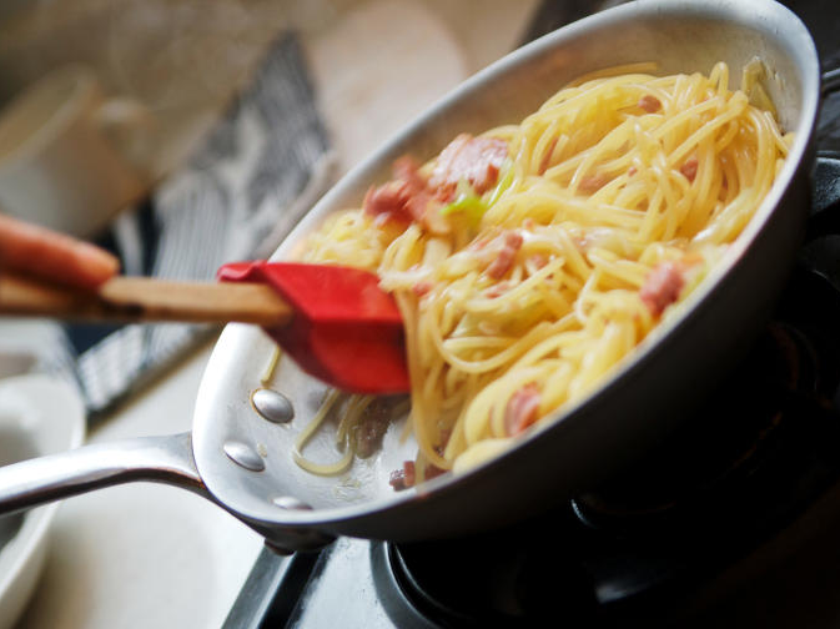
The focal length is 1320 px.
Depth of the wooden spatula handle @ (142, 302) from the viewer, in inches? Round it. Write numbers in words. Sixteen inches
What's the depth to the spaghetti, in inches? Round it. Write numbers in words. Twenty inches
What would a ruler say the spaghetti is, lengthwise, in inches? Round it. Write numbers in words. Nine inches
